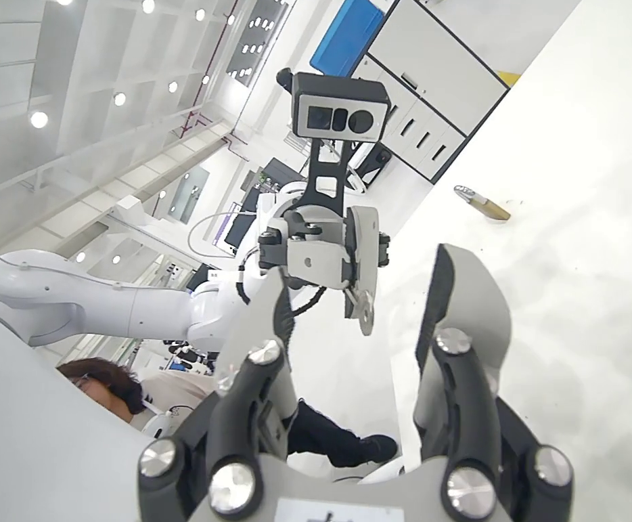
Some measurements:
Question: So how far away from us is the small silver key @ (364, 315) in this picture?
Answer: approx. 25.3 cm

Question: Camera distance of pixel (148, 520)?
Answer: approx. 7.0 cm

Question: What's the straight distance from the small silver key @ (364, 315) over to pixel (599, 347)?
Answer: approx. 16.7 cm

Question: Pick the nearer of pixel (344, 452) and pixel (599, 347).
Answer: pixel (599, 347)

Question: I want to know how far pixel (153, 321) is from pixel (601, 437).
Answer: approx. 55.8 cm

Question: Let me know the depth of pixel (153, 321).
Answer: approx. 52.5 cm

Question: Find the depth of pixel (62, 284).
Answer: approx. 48.2 cm

